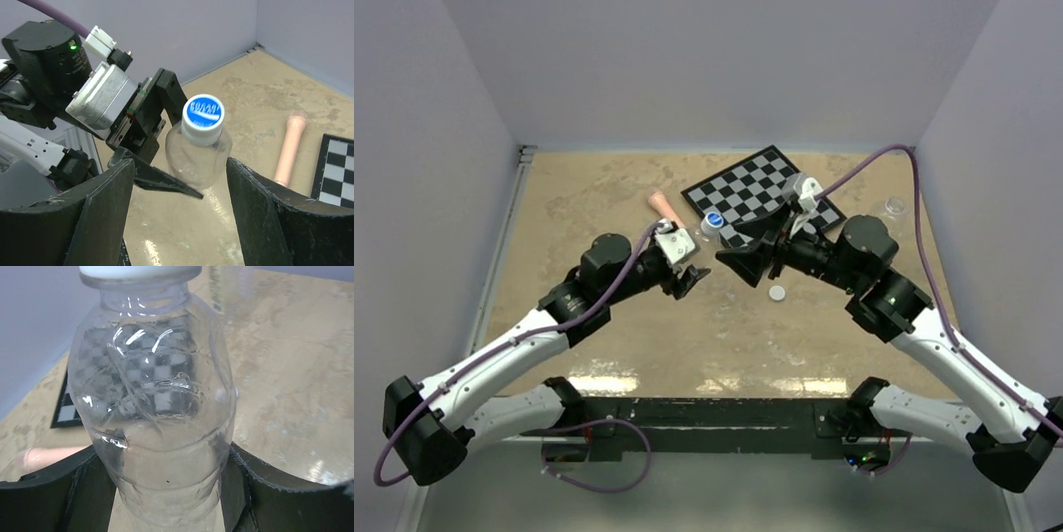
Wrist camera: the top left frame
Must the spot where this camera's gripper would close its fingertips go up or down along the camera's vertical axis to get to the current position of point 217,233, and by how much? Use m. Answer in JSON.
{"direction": "down", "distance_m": 0.185}

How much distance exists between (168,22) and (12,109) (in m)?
0.57

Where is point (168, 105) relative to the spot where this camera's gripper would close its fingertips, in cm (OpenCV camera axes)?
(-1.3, -5.2, 9.1)

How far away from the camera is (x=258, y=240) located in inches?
3.36

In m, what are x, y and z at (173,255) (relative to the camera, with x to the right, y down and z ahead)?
(-0.016, 0.245, 0.445)

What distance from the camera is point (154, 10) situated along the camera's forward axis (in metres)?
0.65

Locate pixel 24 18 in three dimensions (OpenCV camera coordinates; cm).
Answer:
(-38.2, -28.7, 52.4)

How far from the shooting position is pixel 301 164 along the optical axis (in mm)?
511

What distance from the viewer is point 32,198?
1.995 ft

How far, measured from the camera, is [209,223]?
18.58 inches

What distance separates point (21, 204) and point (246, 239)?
70.8cm

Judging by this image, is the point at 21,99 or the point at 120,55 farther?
the point at 21,99

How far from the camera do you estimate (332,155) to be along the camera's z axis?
48.8 centimetres

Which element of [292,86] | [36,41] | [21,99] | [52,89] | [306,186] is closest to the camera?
[36,41]

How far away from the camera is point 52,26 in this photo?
202 millimetres

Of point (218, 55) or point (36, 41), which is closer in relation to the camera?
point (36, 41)

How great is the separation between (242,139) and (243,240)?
1.662 ft

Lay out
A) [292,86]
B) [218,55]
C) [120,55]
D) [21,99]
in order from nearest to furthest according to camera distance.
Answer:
1. [120,55]
2. [21,99]
3. [292,86]
4. [218,55]

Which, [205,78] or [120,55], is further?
[205,78]

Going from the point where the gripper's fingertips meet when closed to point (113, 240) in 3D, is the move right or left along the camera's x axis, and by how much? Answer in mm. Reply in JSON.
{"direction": "left", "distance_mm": 32}

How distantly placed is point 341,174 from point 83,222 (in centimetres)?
53.7

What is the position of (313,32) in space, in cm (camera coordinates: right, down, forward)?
(39.8, -31.3, 64.8)

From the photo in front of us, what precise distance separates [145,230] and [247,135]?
1.170ft

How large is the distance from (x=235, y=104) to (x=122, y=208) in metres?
0.62

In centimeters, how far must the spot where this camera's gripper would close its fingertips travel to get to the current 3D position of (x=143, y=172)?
7.4

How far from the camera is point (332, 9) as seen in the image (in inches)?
22.46

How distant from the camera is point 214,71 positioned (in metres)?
0.82
